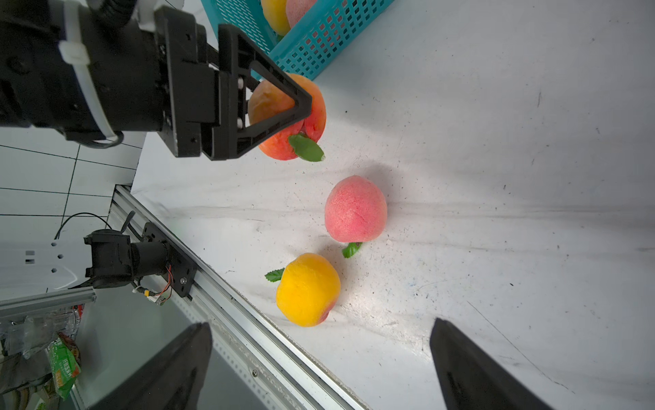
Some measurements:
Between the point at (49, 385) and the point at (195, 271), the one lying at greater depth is the point at (49, 385).
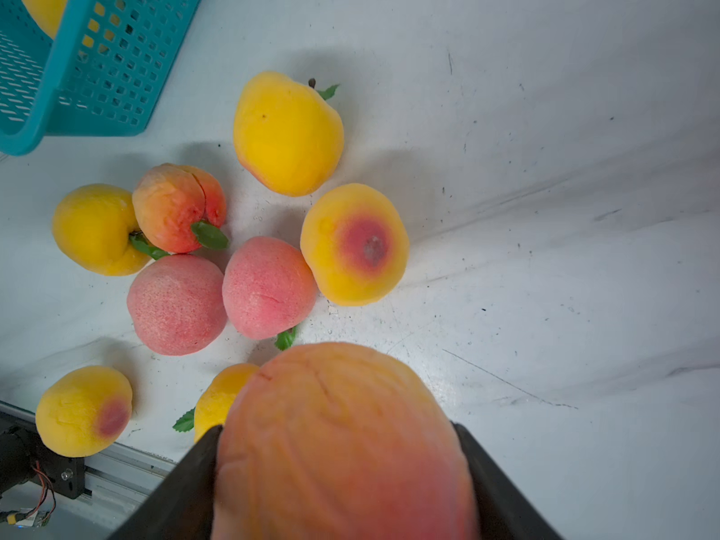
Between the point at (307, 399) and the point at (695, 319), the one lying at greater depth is the point at (695, 319).
